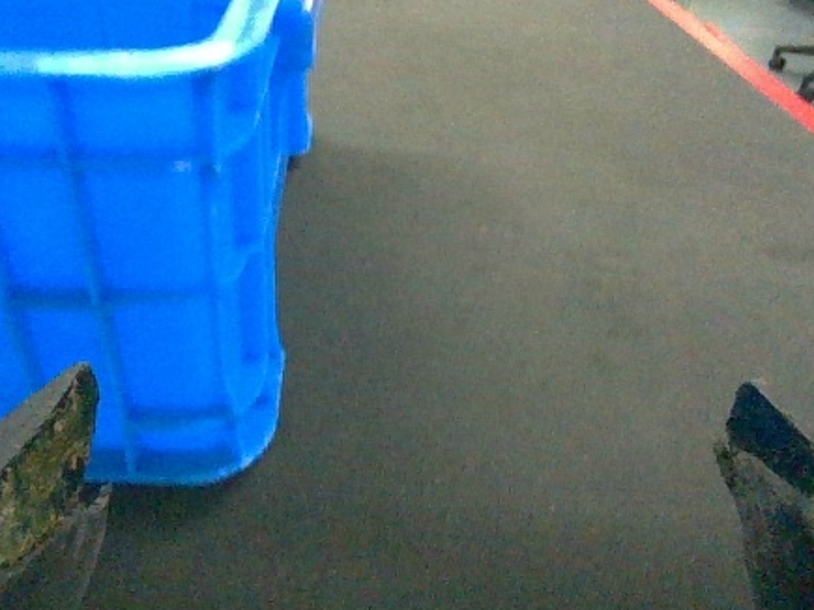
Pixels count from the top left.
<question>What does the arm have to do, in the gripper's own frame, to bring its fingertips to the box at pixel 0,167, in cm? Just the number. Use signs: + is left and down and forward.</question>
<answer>[+10.1, +2.1, +10.8]</answer>
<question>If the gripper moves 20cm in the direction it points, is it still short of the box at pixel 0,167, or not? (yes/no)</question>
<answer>no</answer>
